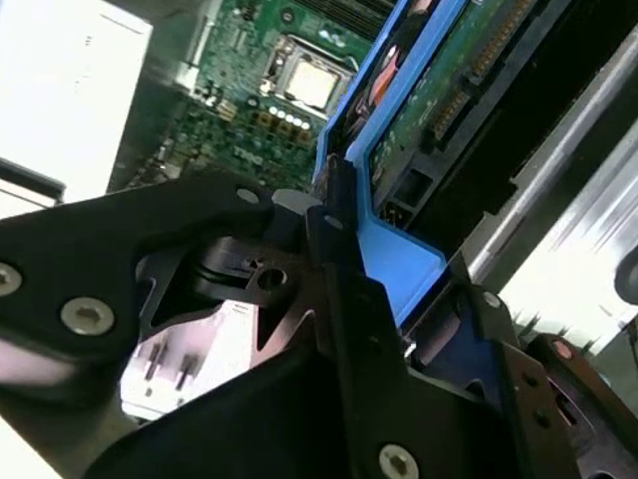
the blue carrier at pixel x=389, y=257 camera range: 12.8 cm
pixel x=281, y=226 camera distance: 11.7 cm
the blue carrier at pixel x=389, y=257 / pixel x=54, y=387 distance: 8.1 cm
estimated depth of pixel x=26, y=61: 29.3 cm
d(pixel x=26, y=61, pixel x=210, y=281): 25.5 cm
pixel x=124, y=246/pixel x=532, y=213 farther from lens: pixel x=532, y=213
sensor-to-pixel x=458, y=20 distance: 13.0 cm
